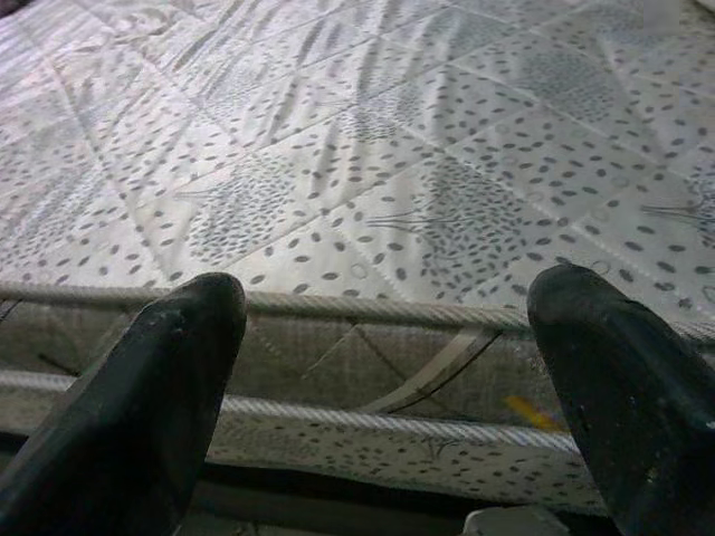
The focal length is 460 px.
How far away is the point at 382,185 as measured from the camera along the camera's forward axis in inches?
11.85

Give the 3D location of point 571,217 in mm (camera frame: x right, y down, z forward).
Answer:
(120, -29, 259)

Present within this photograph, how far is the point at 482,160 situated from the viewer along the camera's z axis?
1.003 feet

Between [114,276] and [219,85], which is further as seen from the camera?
[219,85]

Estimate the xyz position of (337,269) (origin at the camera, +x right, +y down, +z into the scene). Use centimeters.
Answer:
(-1.3, 0.1, 25.7)

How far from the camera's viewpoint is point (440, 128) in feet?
1.106

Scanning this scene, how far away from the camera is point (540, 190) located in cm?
27.7

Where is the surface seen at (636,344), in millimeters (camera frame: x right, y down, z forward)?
(40, 11, 66)

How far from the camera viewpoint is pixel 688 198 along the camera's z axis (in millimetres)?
260

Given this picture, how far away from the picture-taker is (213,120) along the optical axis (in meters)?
0.396

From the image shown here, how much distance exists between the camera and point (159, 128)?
40.2 cm

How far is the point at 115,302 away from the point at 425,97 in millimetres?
273

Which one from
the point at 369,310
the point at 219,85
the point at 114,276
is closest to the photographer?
the point at 369,310

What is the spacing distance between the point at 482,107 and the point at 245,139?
18.8 cm

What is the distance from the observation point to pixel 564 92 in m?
0.354

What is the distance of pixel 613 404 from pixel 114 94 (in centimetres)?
53.4

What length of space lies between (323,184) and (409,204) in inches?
2.52

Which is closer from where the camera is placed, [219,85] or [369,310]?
[369,310]

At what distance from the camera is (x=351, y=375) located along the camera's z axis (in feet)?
0.805

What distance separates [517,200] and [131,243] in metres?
0.249

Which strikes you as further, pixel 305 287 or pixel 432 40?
pixel 432 40

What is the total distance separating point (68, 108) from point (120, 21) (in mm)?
259

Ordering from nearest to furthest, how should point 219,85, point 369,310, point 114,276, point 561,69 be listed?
point 369,310 < point 114,276 < point 561,69 < point 219,85
